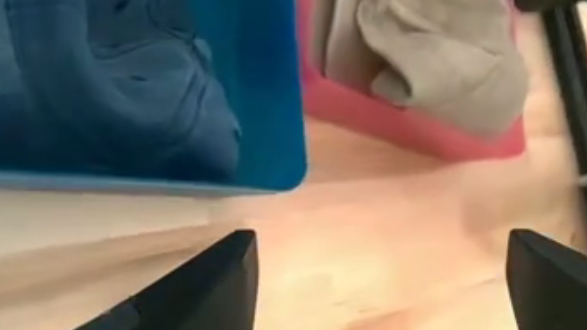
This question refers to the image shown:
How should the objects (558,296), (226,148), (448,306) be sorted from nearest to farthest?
1. (558,296)
2. (226,148)
3. (448,306)

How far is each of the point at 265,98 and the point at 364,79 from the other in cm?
8.0

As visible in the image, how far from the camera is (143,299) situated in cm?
7.6

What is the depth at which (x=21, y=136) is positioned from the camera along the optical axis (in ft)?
0.923

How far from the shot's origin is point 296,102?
1.158ft

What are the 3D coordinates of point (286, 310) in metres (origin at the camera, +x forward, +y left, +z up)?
(0.388, 0.004, -0.101)

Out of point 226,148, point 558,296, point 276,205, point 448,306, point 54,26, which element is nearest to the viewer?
point 558,296

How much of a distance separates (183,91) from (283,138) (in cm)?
7.7

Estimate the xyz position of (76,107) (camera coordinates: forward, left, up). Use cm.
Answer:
(28.0, 10.5, 2.8)

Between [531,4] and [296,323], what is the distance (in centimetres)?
51.7

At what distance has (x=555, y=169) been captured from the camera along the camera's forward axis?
2.225ft

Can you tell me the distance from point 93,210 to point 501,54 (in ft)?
1.050

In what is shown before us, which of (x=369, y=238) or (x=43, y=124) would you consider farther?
(x=369, y=238)

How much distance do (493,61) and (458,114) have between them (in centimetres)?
4.9

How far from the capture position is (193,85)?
312 millimetres

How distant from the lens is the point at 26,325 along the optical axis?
29.0cm

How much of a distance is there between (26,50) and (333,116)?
223 mm

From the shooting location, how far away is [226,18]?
1.356 ft

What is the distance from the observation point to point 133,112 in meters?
0.289

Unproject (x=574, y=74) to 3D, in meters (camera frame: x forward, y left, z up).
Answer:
(0.733, -0.384, 0.124)

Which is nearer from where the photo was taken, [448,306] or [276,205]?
[276,205]

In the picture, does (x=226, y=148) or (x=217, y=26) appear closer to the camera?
(x=226, y=148)

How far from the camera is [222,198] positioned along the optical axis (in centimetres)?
37.2
